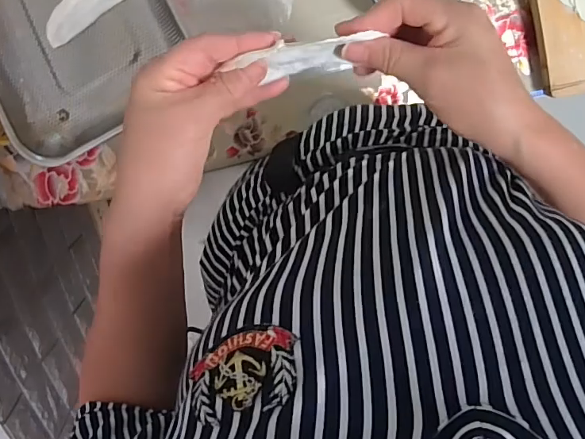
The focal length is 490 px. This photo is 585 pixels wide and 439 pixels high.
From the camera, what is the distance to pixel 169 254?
1.057 feet

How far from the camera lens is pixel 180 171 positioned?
299mm

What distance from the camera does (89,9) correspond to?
436mm

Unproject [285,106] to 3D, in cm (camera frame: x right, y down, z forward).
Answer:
(-0.8, -13.6, 57.5)

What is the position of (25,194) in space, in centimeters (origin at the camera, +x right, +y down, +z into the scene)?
(-35.8, -2.5, 58.4)

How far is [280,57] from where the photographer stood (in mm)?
294

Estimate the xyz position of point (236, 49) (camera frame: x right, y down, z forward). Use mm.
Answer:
(-34, -104, 285)

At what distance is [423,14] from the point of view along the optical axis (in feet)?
0.844

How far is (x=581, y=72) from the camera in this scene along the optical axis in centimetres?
55.6

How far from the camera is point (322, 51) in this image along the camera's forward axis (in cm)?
29.8

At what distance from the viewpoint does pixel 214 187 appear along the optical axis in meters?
0.613

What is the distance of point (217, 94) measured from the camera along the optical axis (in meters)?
0.292
